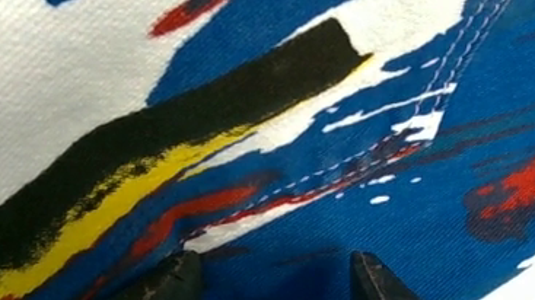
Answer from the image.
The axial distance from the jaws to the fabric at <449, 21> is 2.7 centimetres.
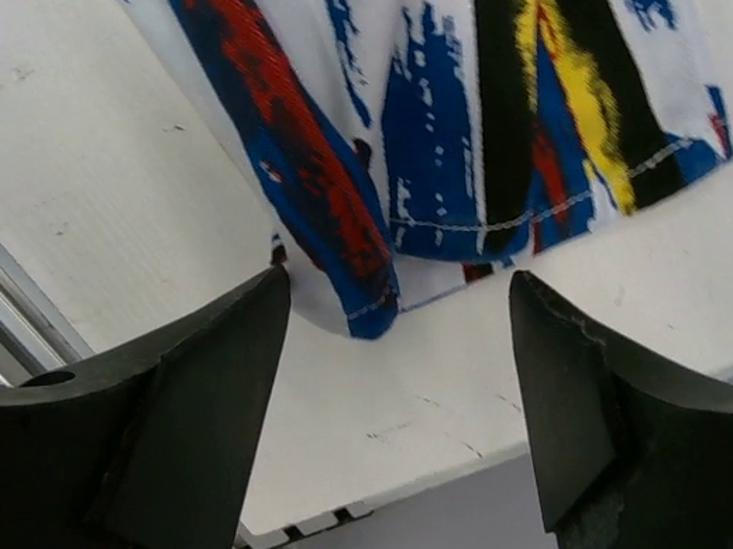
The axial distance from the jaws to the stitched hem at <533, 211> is 4.1 centimetres.
